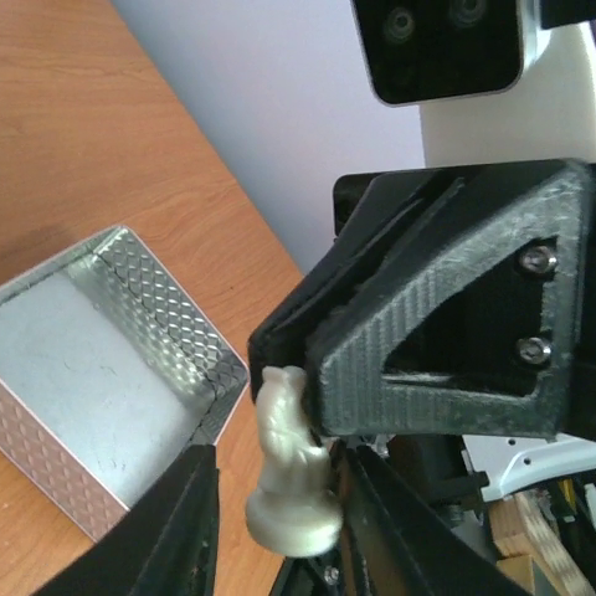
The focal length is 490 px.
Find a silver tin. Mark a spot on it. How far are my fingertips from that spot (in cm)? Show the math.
Where the fingertips would meet: pixel (279, 477), depth ≈ 9.5 cm
Silver tin: pixel (87, 366), depth ≈ 35.6 cm
Ahead = object depth - fingertip depth = 35.6 - 9.5 = 26.1 cm
Right of the fingertips ≈ -13.8 cm
Down from the fingertips ≈ 1.5 cm
Straight-line distance = √(ahead² + right² + down²) = √(26.1² + (-13.8)² + 1.5²) = 29.6 cm
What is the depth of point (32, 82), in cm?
46.7
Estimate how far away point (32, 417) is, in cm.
25.9
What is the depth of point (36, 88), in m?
0.47
